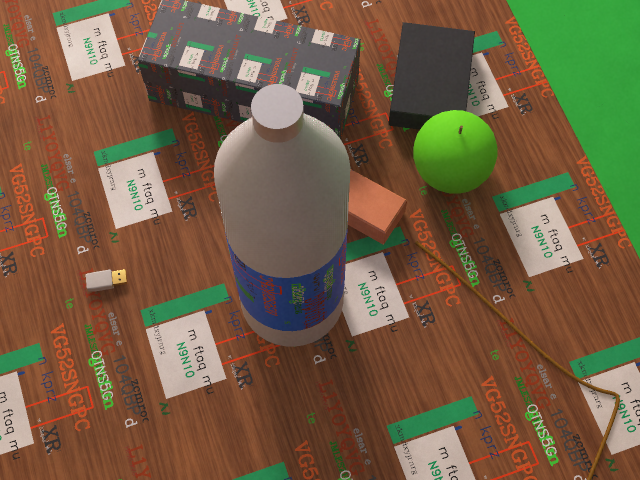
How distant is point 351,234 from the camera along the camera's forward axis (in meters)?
0.894

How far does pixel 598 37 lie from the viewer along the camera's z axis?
1.907m

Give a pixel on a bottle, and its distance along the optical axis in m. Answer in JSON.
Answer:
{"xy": [285, 217], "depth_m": 0.633}

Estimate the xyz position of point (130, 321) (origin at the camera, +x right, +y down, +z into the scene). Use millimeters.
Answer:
(-160, 69, 863)

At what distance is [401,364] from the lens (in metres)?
0.847

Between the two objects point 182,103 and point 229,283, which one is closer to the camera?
point 229,283

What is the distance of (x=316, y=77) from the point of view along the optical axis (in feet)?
2.887

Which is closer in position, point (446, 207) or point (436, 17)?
point (446, 207)

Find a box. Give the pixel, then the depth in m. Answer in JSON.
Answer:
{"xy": [430, 73], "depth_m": 0.930}

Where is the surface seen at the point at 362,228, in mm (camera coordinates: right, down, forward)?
(37, -10, 885)

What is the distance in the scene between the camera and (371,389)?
0.838 meters

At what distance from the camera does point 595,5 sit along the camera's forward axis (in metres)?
1.936

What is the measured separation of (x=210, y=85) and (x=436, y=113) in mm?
202

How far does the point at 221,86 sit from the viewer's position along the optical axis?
890mm

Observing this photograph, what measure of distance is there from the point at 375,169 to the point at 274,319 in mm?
196

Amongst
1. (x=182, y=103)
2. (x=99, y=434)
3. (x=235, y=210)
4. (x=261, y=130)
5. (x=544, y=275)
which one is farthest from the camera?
(x=182, y=103)

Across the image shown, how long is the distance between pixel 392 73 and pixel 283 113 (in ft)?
1.300

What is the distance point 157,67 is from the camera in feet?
2.920

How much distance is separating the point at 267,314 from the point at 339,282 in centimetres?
6.1
